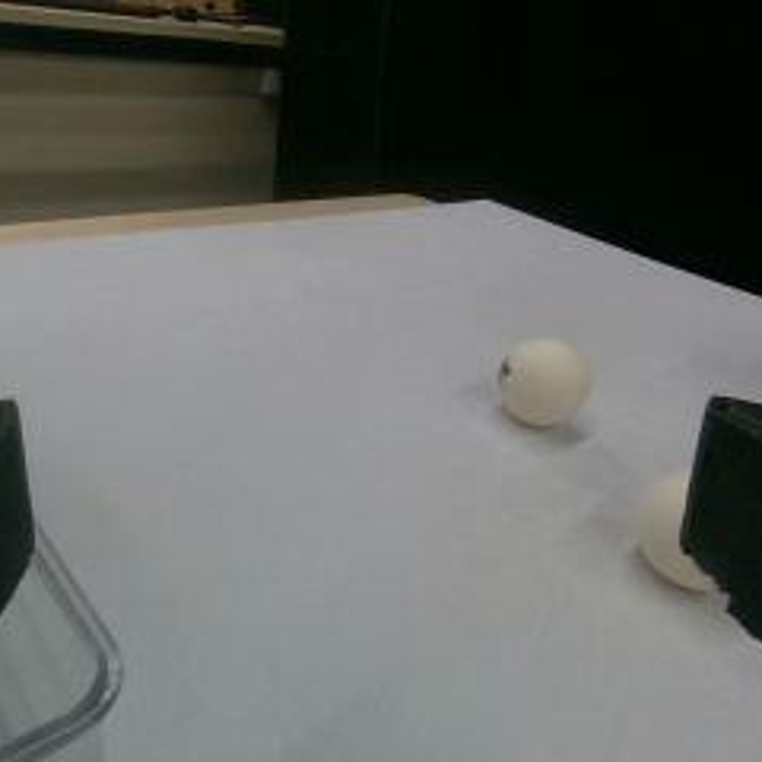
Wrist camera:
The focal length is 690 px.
- Any idea how wide the white ball at x=544, y=369 is?
A) 3.7 cm
B) 9.1 cm
C) 14.3 cm
D) 5.8 cm
- A) 3.7 cm
